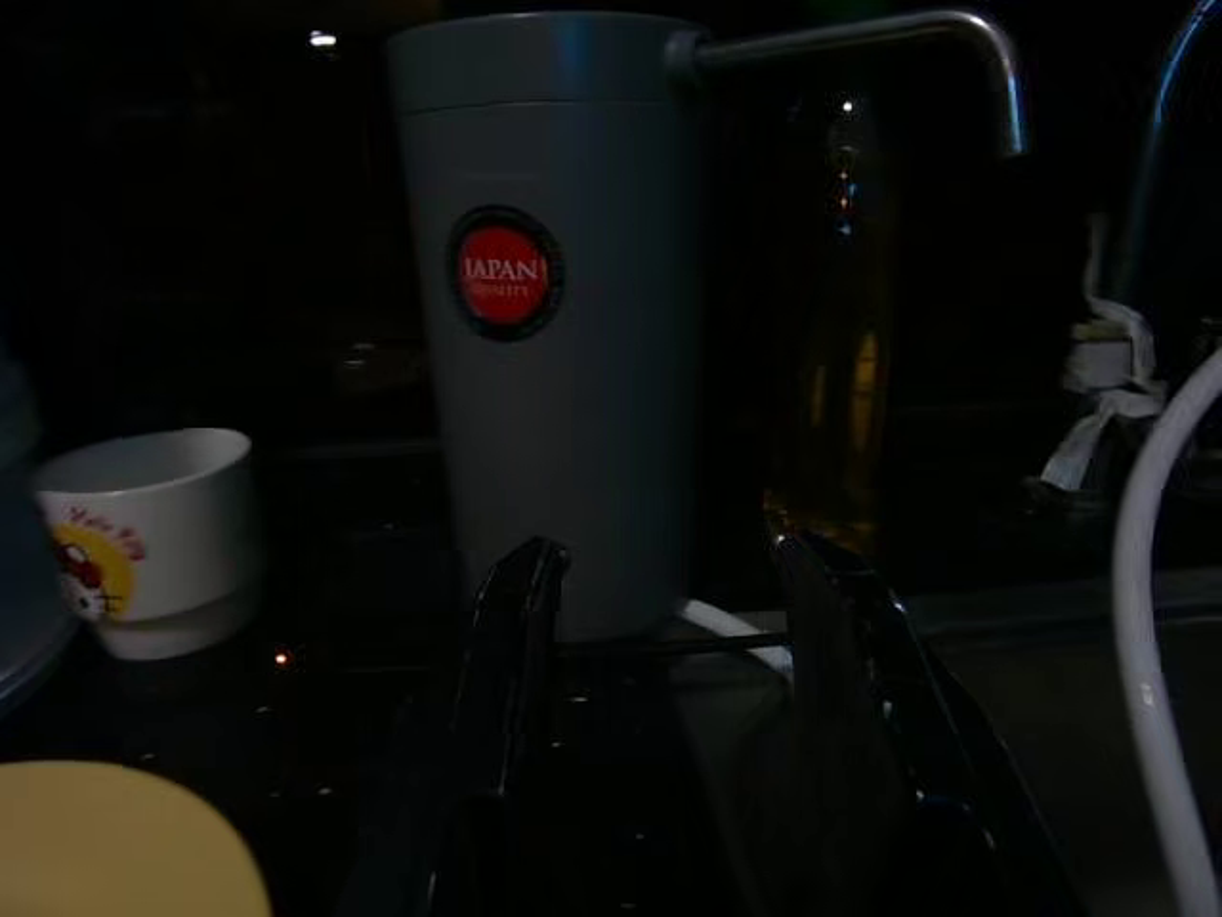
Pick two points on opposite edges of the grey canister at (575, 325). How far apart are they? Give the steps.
True span ≈ 10.7 cm
Endpoints: (429, 330), (698, 322)
Span in pixels = sqrt((698 - 429)^2 + (330 - 322)^2) = 269 px
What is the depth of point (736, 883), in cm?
24.4
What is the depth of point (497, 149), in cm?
26.5
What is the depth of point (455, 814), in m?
0.063
